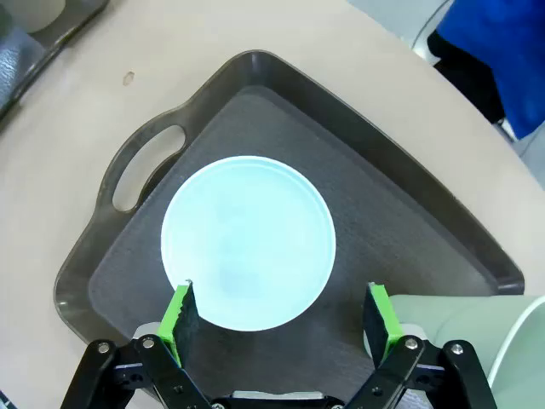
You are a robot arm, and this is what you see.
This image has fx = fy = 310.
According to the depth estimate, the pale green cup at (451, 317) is 15 centimetres from the camera.
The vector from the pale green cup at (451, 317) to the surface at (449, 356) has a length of 8 centimetres.
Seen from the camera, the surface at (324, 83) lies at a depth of 28 centimetres.
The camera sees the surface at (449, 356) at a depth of 8 centimetres.
